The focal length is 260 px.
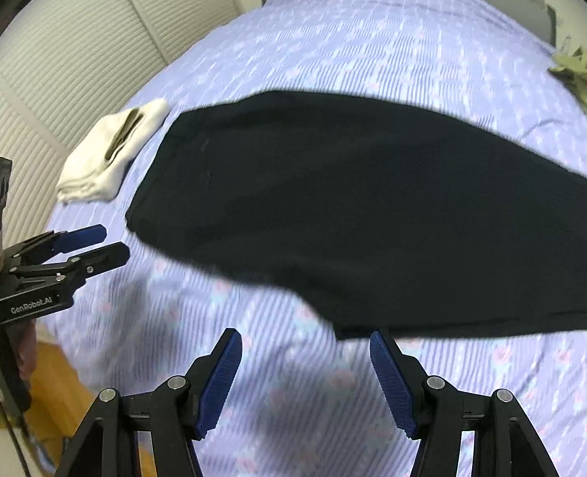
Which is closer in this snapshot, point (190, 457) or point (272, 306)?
point (190, 457)

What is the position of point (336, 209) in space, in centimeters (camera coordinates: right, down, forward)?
(3.9, -2.7, 23.3)

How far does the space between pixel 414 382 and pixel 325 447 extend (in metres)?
0.160

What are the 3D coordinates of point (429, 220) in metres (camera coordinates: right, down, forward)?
(0.124, -0.018, 0.211)

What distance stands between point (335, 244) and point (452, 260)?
0.108 metres

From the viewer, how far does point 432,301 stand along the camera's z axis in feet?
0.604

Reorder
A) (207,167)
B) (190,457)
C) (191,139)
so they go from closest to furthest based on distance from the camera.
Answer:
(190,457), (207,167), (191,139)

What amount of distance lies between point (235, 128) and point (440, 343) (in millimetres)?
349

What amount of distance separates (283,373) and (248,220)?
149mm

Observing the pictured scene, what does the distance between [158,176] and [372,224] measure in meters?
0.288

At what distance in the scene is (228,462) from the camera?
0.583 ft

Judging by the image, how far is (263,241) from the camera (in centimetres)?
23.9

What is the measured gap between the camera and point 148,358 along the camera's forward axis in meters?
0.246

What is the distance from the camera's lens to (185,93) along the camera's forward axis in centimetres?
48.5

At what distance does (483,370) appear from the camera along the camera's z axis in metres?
0.158

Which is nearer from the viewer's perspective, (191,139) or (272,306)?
(272,306)

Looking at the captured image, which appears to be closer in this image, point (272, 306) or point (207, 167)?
point (272, 306)

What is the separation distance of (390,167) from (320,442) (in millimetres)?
270

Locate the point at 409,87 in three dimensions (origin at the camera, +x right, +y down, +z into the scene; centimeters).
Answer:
(17.6, -24.2, 32.0)

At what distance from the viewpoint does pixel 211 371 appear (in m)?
0.079

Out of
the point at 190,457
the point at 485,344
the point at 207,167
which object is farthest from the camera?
the point at 207,167

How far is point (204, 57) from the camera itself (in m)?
0.597

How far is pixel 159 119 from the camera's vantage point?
44.8 cm
